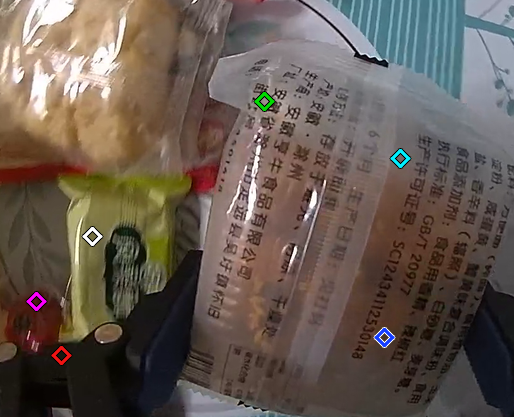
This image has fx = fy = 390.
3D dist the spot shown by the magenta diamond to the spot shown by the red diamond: 77 mm
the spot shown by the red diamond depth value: 80 mm
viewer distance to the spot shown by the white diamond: 130 mm
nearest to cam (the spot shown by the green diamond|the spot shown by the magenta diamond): the spot shown by the green diamond
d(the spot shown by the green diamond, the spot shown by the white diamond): 82 mm
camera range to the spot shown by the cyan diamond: 83 mm
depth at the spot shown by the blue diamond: 87 mm
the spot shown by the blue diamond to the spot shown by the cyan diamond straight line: 43 mm
